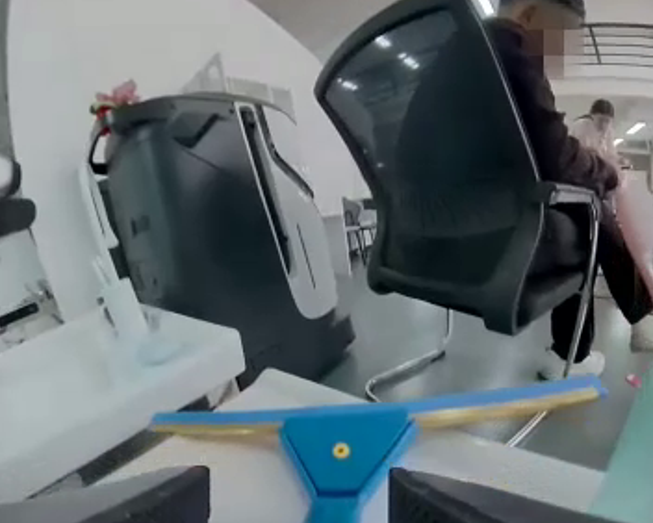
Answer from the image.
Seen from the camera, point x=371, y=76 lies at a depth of 56 centimetres.
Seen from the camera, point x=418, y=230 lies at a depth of 71 centimetres.
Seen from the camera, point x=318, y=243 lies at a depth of 110 centimetres.
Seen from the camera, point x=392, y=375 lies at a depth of 102 centimetres.
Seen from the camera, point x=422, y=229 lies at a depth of 70 centimetres.
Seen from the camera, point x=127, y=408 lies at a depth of 21 centimetres.
